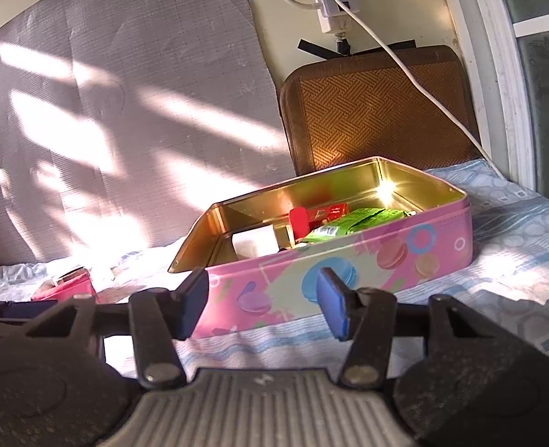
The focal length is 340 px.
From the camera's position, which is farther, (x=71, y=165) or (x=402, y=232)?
(x=71, y=165)

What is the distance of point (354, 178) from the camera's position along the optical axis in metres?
0.580

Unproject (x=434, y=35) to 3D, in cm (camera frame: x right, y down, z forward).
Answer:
(31.5, -35.6, 52.7)

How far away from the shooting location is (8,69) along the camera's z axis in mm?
501

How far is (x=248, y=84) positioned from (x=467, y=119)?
0.425 meters

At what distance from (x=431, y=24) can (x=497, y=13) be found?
15.7 centimetres

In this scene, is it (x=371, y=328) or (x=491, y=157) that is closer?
(x=371, y=328)

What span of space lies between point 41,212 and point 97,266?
7.86 inches

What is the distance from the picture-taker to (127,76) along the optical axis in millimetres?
533

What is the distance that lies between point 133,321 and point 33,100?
70.4 cm

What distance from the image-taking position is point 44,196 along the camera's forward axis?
0.604m

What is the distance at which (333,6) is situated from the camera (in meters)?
0.450

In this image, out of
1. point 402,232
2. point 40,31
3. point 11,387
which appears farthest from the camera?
point 40,31

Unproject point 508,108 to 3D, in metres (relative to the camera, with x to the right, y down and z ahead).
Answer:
(0.446, -0.206, 0.499)

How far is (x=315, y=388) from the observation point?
0.056 meters

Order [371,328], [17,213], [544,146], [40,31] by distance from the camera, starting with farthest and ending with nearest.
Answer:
[17,213], [40,31], [544,146], [371,328]

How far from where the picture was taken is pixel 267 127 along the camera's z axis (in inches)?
22.56

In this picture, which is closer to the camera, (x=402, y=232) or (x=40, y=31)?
(x=402, y=232)

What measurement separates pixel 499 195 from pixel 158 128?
57.5 cm

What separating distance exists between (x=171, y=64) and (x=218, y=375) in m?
0.592

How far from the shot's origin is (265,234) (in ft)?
1.398

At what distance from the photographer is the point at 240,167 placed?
23.50 inches

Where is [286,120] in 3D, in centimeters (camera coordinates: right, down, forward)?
(2.2, -17.5, 56.0)
